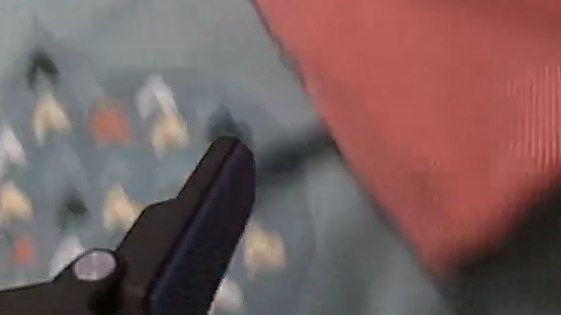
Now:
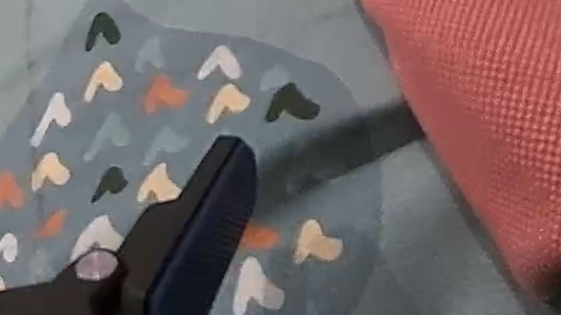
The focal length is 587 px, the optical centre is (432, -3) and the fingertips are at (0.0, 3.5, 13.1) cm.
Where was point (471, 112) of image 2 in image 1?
[382, 131]
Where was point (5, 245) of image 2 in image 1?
out of view
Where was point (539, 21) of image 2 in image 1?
[437, 52]
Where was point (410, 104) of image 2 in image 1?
[328, 125]
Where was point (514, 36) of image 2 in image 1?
[416, 65]
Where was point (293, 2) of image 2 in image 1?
[217, 35]
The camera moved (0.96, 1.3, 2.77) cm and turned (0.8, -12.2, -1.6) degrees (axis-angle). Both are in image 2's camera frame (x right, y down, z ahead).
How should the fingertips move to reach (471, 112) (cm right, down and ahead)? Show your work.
Same point in image 1: (382, 131)
Lens distortion: too large to triangulate
Estimated depth ~ 11.1 cm
Right of the camera = (x - centre x) * depth / focal length = (471 - 432) * 11.1 / 587 = 0.7 cm
Down from the camera = (y - centre y) * depth / focal length = (112 - (-3)) * 11.1 / 587 = 2.2 cm
Offset = (right, down, depth) - fingertips = (0.7, 2.2, 11.1) - (0.0, 3.5, 13.1) = (0.7, -1.3, -2.0) cm
Between the fingers? maybe
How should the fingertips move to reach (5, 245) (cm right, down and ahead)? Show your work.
Same point in image 1: out of view, so can't triangulate
Estimated depth ~ 12.8 cm
Right of the camera ~ -12.7 cm
Down from the camera ~ 7.4 cm
Offset = (right, down, depth) - fingertips = (-12.7, 7.4, 12.8) - (0.0, 3.5, 13.1) = (-12.7, 3.9, -0.3) cm
Between the fingers? no
